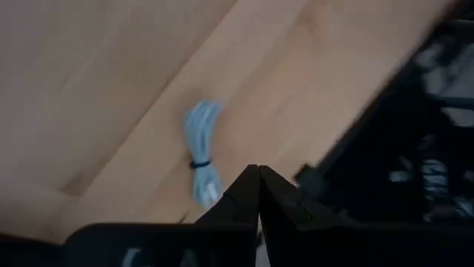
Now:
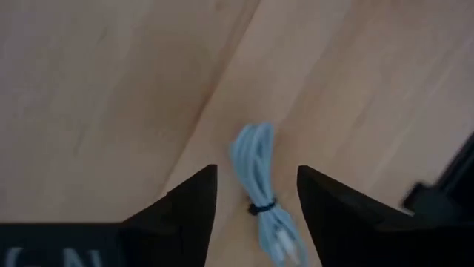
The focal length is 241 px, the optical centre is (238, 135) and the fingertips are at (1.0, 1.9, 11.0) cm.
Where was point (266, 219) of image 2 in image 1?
[201, 173]
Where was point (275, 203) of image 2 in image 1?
[209, 162]
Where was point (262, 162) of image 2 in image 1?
[207, 130]
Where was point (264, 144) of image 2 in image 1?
[210, 118]
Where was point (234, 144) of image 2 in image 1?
[189, 114]
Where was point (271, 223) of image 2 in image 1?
[204, 177]
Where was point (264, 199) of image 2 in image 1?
[204, 157]
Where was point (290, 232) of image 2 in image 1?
[216, 185]
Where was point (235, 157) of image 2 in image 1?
[188, 125]
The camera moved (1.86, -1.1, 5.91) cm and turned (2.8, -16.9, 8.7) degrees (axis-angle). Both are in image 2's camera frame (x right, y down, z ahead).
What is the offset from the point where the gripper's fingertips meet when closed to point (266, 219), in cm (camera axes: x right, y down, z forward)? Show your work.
Same point in image 1: (201, 173)
Lens distortion: small
Corrected for the turn = (201, 173) rotated by (-2.8, 16.9, -8.7) degrees = (280, 185)
Shift in y = 185 − 219 = -34 px
Pixels from centre = 185 − 135 = 50 px
Depth = (focal length × move down − pixels from centre × move ahead) / shift = (241 × (-1.1) − 50 × 5.91) / (-34) = (-265.1 − 295.5) / (-34) = -560.6 / (-34) = 16.5 cm
Right of the camera = (x − centre x) × depth / focal length = (266 − 238) × 16.5 / 241 = 1.9 cm
Down from the camera = (y − centre y) × depth / focal length = (219 − 135) × 16.5 / 241 = 5.8 cm
From the fingertips = (right, down, depth) − fingertips = (1.9, 5.8, 16.5) − (1.0, 1.9, 11.0) = (0.9, 3.9, 5.5) cm
Would the fingertips close on that exact spot? no
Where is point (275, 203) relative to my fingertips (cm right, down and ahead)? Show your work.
Same point in image 1: (209, 162)
Lens distortion: small
Corrected for the turn = (209, 162) rotated by (-2.8, 16.9, -8.7) degrees = (286, 173)
Shift in y = 173 − 203 = -30 px
Pixels from centre = 173 − 135 = 38 px
Depth = (focal length × move down − pixels from centre × move ahead) / shift = (241 × (-1.1) − 38 × 5.91) / (-30) = (-265.1 − 224.58) / (-30) = -489.68 / (-30) = 16.3 cm
Right of the camera = (x − centre x) × depth / focal length = (275 − 238) × 16.3 / 241 = 2.5 cm
Down from the camera = (y − centre y) × depth / focal length = (203 − 135) × 16.3 / 241 = 4.6 cm
From the fingertips = (right, down, depth) − fingertips = (2.5, 4.6, 16.3) − (1.0, 1.9, 11.0) = (1.5, 2.7, 5.3) cm
Would the fingertips close on that exact spot? no
